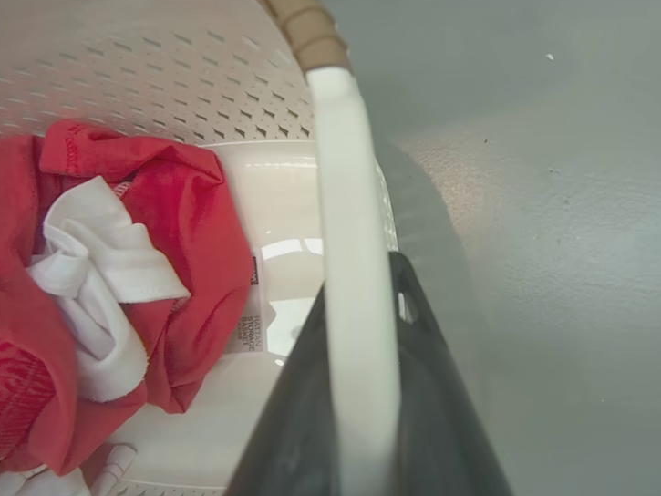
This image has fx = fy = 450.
How far does point (533, 218) lie from the point of view of this shot? Answer in millimetres.
Answer: about 212 mm
distance from camera to point (222, 342)? Answer in millimetres.
Answer: about 235 mm
Let me check the distance from point (273, 138) to point (116, 320). Answer in millimetres.
Answer: about 107 mm
Which is the closer of the two, point (100, 241) or point (229, 330)?
Answer: point (100, 241)
